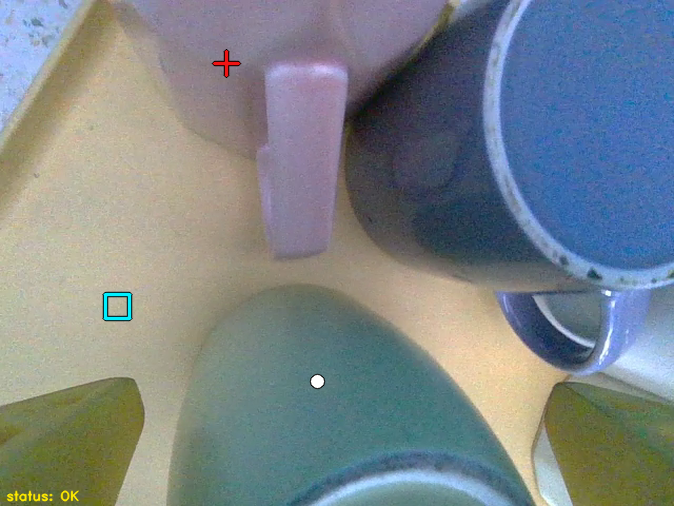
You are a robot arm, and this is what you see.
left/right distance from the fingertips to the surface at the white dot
left 0.005 m

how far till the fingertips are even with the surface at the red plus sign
0.012 m

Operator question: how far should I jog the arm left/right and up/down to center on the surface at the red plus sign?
left 0.021 m, up 0.070 m

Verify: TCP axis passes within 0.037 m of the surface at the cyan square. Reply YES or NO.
NO

